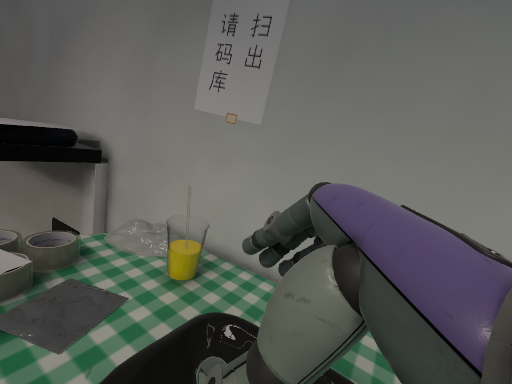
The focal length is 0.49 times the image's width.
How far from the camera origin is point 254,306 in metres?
0.517

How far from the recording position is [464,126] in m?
0.430

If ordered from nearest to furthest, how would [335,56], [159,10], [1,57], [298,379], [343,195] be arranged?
[298,379]
[343,195]
[335,56]
[159,10]
[1,57]

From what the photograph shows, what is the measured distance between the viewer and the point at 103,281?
0.510m

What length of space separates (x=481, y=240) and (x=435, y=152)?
0.165 meters

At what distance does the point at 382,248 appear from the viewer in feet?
0.229

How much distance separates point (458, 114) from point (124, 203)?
3.029 feet

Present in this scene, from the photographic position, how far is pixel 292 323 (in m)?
0.079

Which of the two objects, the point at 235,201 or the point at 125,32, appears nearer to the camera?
the point at 235,201

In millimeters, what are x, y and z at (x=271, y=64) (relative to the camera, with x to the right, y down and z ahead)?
(35, -286, 579)

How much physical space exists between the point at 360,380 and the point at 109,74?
3.404ft

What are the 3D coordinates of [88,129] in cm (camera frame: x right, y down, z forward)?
(-60.9, -22.7, 93.8)

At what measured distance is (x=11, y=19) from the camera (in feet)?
3.701

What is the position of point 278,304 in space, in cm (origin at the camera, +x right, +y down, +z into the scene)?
(0.7, 3.7, 8.5)

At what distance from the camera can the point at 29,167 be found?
1.101 meters

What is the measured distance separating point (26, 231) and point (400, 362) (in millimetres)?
1564

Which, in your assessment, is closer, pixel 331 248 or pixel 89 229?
pixel 331 248

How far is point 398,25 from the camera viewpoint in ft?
1.508

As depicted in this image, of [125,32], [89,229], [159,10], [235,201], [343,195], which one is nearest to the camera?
[343,195]

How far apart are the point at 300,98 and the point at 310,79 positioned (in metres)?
0.042

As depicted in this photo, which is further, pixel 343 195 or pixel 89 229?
pixel 89 229

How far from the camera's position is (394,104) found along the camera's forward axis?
47.5 centimetres

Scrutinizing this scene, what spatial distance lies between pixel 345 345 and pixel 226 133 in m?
0.619
